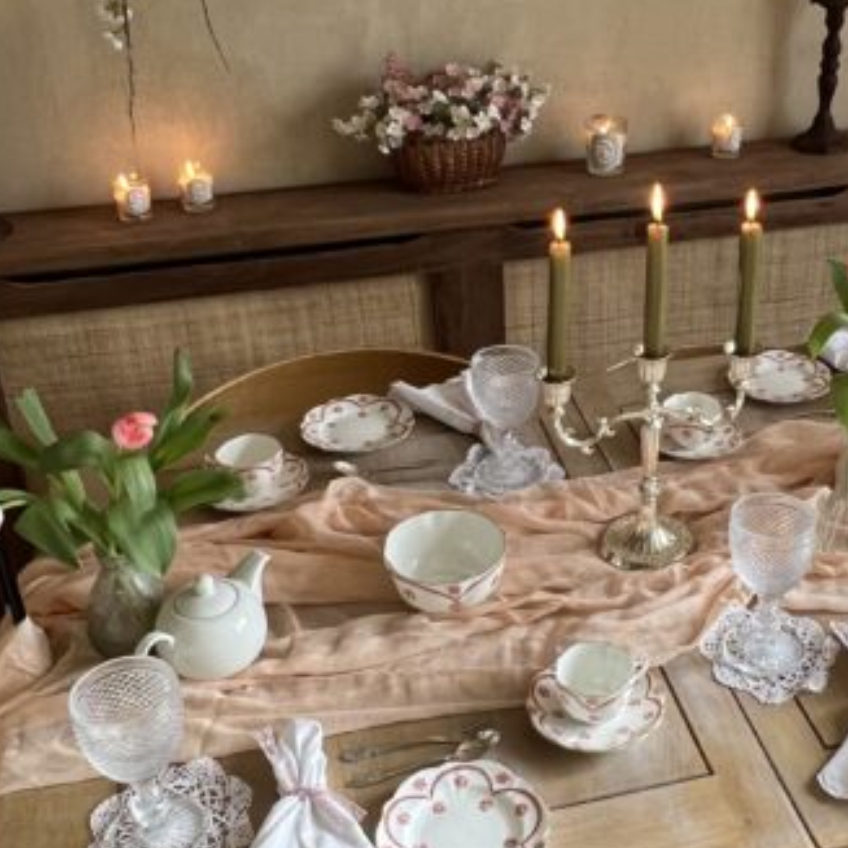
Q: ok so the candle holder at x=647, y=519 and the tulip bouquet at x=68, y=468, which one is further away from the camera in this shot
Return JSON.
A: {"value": "candle holder"}
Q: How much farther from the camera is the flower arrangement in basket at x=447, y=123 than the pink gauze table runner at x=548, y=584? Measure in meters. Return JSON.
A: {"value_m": 0.80}
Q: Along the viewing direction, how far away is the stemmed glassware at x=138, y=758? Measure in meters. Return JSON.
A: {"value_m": 1.62}
